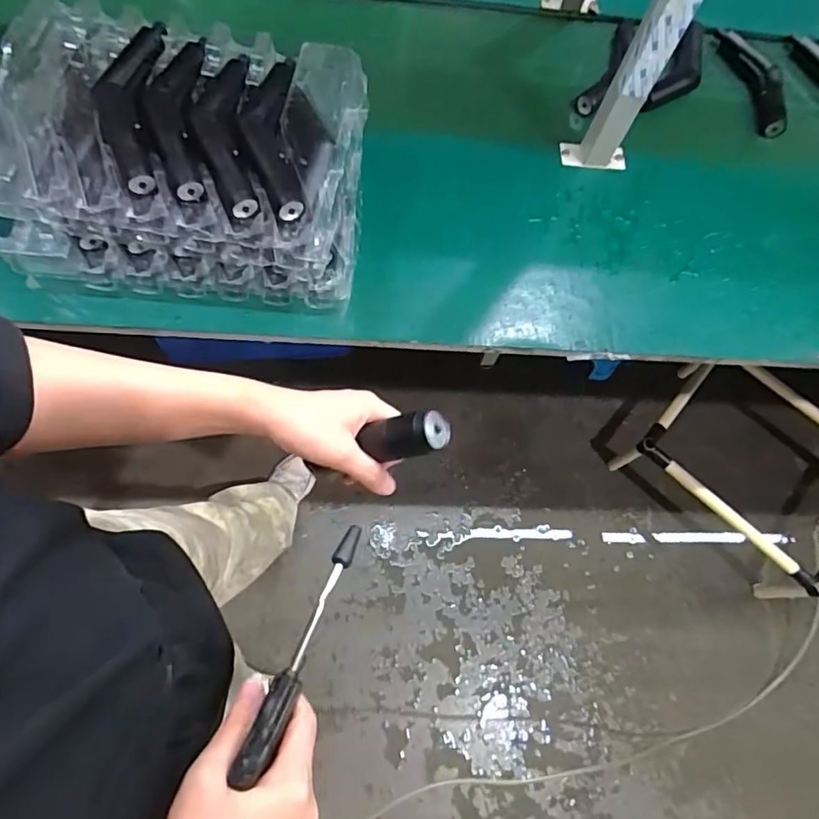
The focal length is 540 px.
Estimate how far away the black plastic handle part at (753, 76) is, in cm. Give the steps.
Edges: (726, 30), (779, 136)
True size parallel to the image plane: about 19.9 cm
Size in the image = sqrt((779 - 726)^2 + (136 - 30)^2) = 119 px
Distance from the camera = focal length * true size / size in the image = 540 * 19.9 / 119 = 90.3 cm
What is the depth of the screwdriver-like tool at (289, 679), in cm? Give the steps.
Edges: (361, 531), (238, 791)
True size parallel to the image plane: about 18.7 cm
Size in the image = sqrt((361 - 238)^2 + (791 - 531)^2) = 288 px
Distance from the camera = focal length * true size / size in the image = 540 * 18.7 / 288 = 35.1 cm
